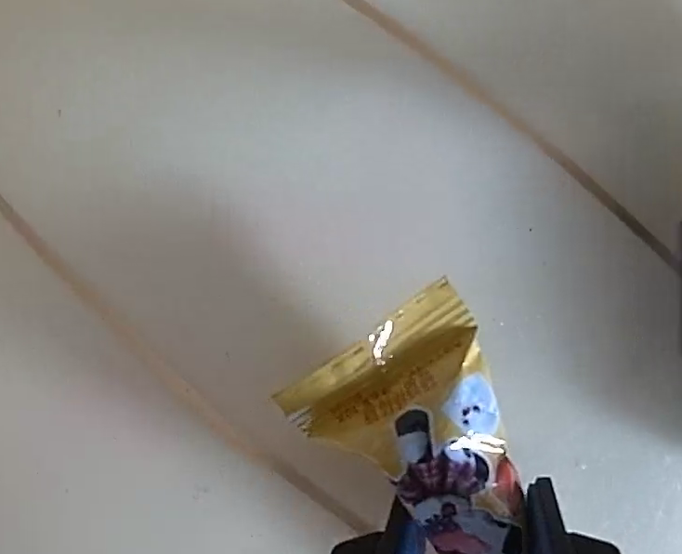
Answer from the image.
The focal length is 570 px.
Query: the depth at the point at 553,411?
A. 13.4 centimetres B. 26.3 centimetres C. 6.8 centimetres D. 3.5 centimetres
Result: A
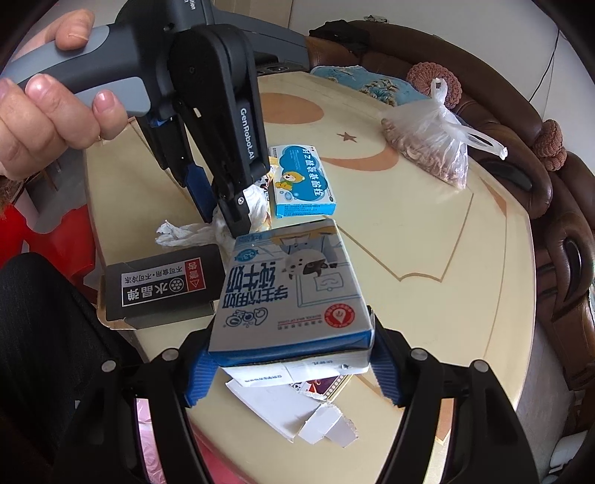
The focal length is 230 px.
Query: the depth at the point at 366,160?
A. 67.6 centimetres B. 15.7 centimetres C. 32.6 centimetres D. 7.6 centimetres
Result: C
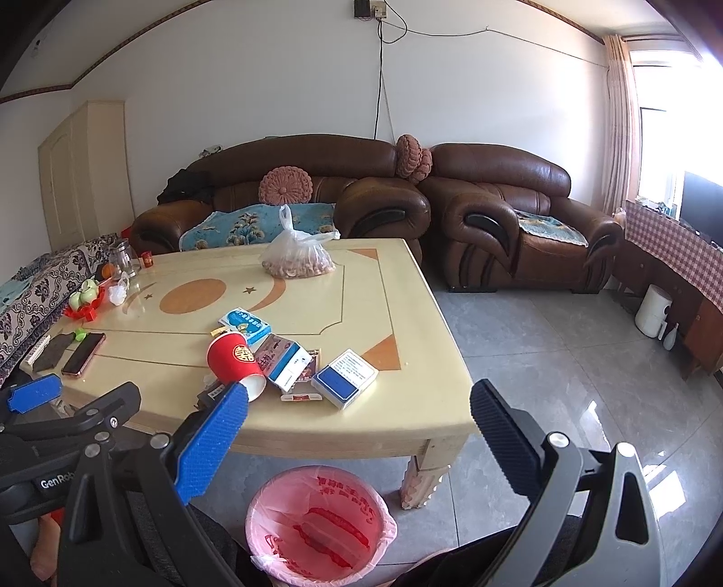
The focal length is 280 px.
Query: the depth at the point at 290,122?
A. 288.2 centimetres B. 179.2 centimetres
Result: B
